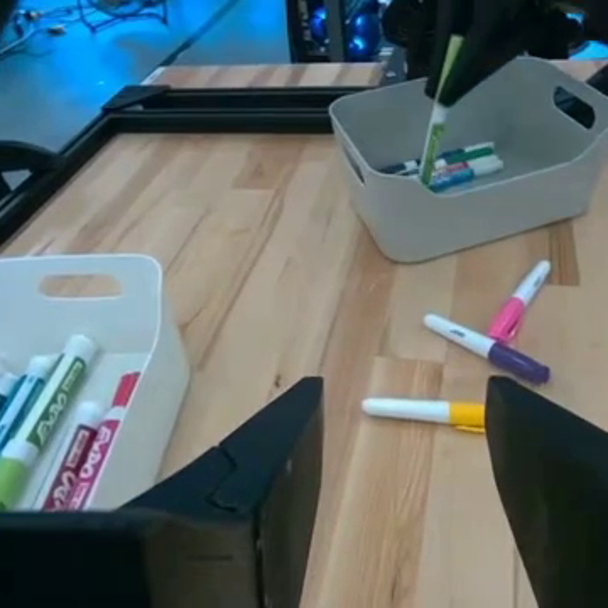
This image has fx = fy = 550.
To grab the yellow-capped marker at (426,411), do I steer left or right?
Relative to the end effector, the yellow-capped marker at (426,411) falls on the right.
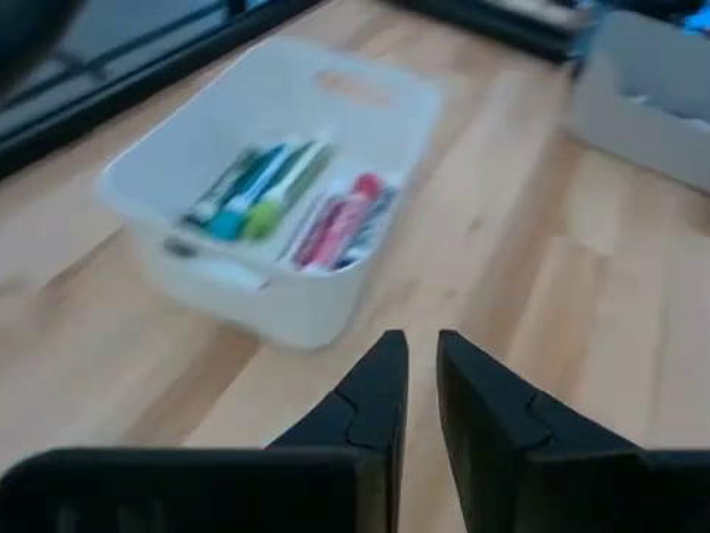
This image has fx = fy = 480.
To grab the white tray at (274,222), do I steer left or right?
Relative to the end effector, the white tray at (274,222) falls on the left.
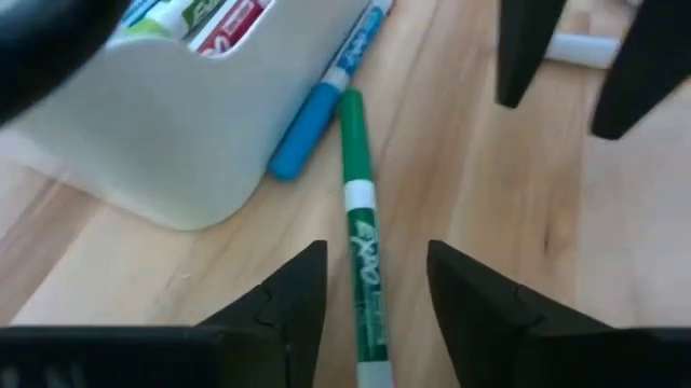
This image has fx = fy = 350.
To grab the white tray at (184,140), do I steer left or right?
Relative to the end effector, the white tray at (184,140) falls on the left.
